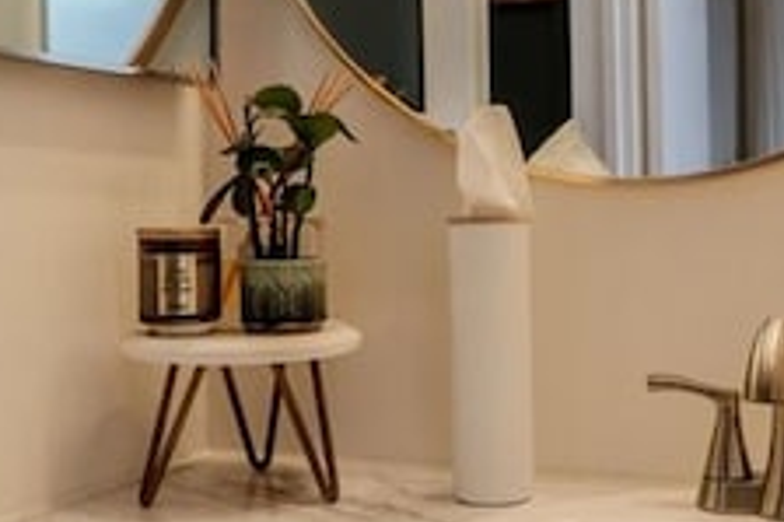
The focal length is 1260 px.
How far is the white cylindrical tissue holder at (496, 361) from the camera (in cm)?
101.9
